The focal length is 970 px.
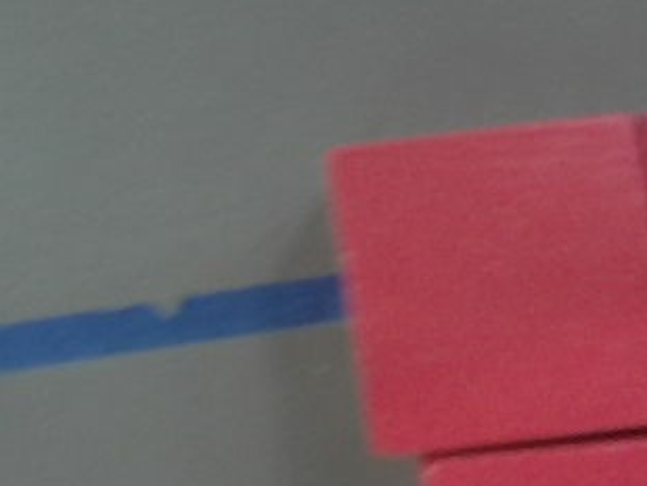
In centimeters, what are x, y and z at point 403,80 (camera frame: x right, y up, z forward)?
(1.7, 3.4, 20.6)

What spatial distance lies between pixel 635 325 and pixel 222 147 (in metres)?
0.094

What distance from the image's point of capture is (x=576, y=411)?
0.518ft

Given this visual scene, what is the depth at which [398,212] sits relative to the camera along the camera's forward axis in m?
0.160

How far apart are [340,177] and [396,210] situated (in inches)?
0.43

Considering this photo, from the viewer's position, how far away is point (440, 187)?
160mm

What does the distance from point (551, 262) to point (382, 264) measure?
0.092 ft

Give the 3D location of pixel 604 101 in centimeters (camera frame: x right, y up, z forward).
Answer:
(6.0, 3.0, 20.4)

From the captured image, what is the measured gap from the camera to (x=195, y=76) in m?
0.207

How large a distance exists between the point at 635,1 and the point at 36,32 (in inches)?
5.01

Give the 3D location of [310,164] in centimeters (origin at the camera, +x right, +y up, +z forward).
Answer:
(-0.3, 1.7, 20.6)

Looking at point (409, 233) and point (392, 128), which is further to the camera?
point (392, 128)

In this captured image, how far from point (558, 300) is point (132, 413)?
9.4 centimetres

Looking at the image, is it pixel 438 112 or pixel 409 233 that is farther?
pixel 438 112

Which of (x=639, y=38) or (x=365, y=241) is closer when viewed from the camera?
(x=365, y=241)

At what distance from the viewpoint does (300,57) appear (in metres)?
0.207

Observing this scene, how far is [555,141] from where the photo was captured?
159 mm

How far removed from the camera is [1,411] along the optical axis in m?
0.205

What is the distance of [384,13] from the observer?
0.207 metres

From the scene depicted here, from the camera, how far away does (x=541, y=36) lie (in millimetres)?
205
